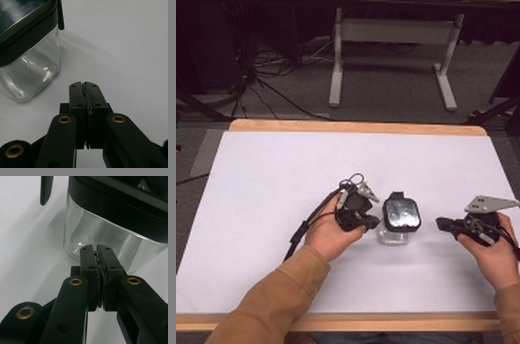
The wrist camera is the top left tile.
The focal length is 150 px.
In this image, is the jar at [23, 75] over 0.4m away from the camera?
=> no
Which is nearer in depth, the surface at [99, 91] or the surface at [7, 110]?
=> the surface at [99, 91]
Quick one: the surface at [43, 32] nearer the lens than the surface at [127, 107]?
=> yes
